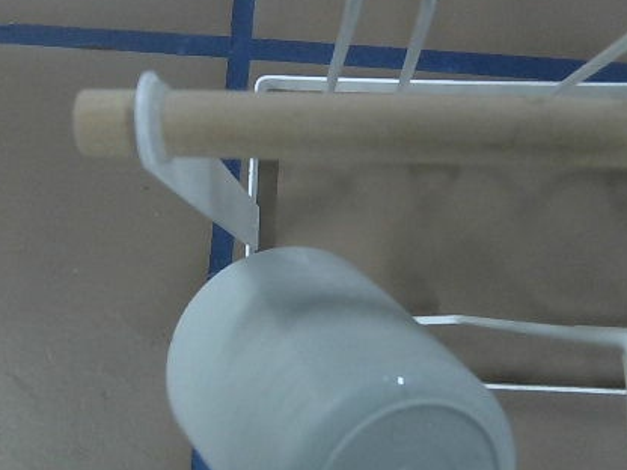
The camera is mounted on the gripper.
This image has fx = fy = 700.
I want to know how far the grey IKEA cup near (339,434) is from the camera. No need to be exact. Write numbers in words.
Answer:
Six inches.
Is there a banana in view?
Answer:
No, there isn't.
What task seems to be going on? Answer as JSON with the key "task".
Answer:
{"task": "placing a cup on a rack"}
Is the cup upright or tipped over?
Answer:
Tipped, with its base showing
